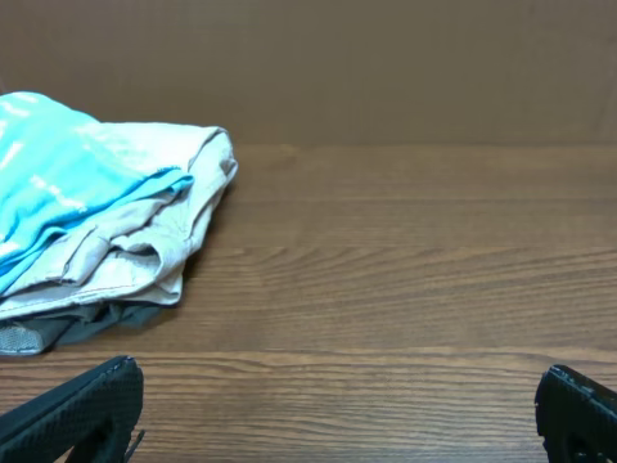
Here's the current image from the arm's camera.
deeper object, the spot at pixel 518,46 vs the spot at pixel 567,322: The spot at pixel 518,46.
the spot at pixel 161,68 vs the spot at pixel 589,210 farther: The spot at pixel 161,68.
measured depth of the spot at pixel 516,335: 0.295 m.
